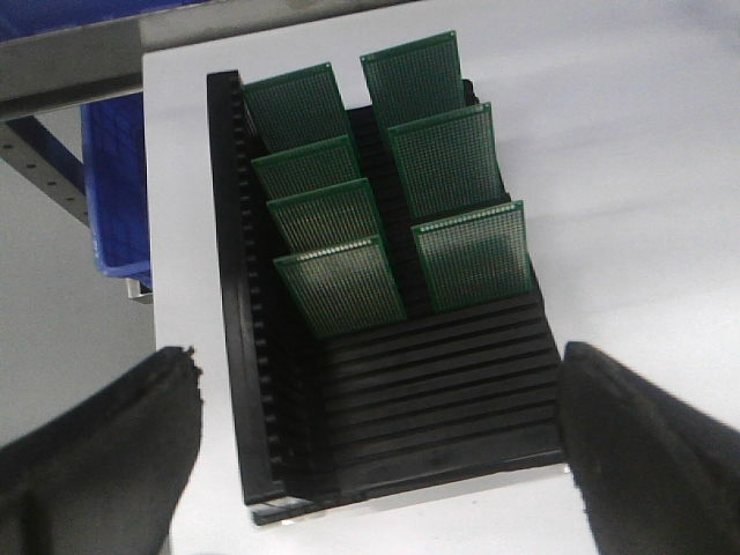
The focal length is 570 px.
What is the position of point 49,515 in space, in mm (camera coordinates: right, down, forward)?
(-38, 31, 67)

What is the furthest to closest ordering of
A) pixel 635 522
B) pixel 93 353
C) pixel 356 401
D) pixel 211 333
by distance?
pixel 93 353
pixel 211 333
pixel 356 401
pixel 635 522

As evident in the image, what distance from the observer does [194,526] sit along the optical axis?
34.3 centimetres

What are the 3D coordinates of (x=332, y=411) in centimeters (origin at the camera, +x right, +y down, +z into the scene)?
(-2.3, 9.6, 34.1)

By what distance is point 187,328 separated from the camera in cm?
39.1

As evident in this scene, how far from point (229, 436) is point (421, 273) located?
0.16m

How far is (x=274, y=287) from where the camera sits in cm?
32.1

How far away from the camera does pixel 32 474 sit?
0.07 meters

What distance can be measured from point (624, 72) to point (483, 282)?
0.739 ft

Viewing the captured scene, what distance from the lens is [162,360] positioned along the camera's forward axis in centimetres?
9.8

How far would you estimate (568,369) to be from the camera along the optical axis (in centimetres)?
10.5

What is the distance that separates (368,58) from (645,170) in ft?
0.70

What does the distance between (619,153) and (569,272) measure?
10.0cm

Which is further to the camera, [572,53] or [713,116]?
[572,53]

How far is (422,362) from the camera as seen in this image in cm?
34.3

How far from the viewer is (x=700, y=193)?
0.39 metres

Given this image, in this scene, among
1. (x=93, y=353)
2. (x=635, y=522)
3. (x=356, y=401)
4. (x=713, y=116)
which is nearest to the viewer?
(x=635, y=522)

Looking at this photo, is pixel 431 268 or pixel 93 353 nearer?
pixel 431 268

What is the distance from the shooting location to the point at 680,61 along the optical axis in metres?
0.43

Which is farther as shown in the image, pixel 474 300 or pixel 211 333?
pixel 211 333

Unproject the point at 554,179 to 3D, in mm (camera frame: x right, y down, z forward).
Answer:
(132, -52, 409)

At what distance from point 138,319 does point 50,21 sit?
817 millimetres

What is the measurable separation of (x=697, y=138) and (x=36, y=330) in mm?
1232
